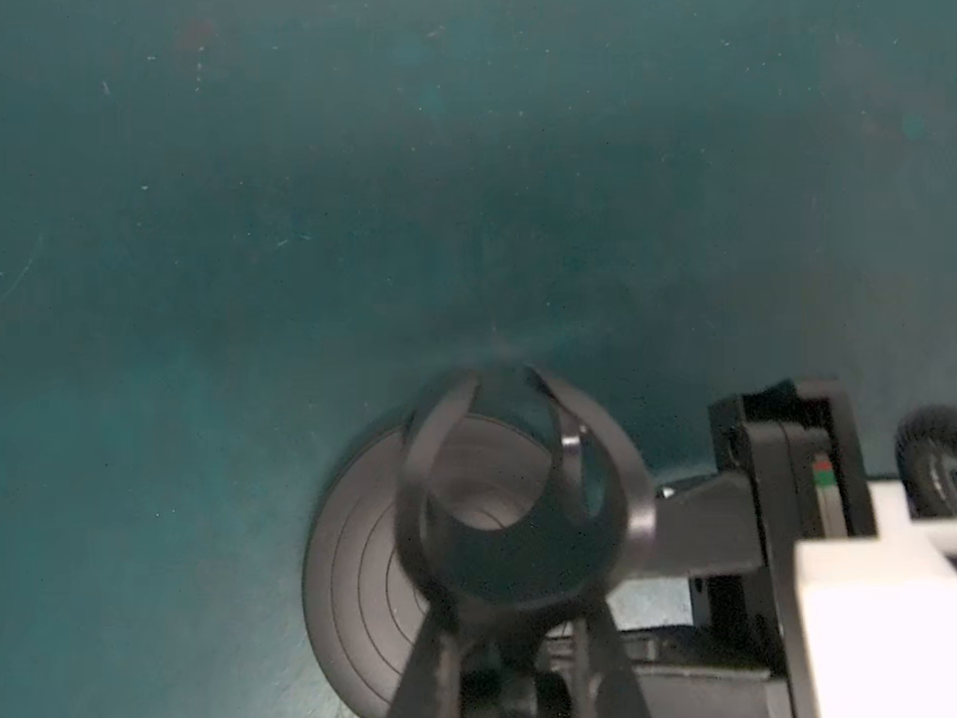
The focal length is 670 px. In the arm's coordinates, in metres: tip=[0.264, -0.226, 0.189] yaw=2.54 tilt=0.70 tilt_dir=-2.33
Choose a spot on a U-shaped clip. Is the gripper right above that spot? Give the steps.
U-shaped clip: at (419, 496)
Going straight down, the gripper lands at: (506, 661)
Error right in the image ≈ -0.013 m
Error up in the image ≈ 0.021 m
Image right, in the arm's axes = (cos(yaw), sin(yaw)) = (cos(2.54), sin(2.54)) = (-0.824, 0.566)
Image up, in the arm's axes = (-sin(yaw), cos(yaw)) = (-0.566, -0.824)
Move = error right * image right + error up * image up = -0.013 * (-0.824, 0.566) + 0.021 * (-0.566, -0.824) = (-0.001, -0.025) m
Goal = tip + move = (0.264, -0.226) + (-0.001, -0.025) = (0.263, -0.251) m
Distance to move = sqrt((-0.001)^2 + (-0.025)^2) = 0.025 m
Lined up (within 0.02 m)? 0.025 >= 0.02, so no
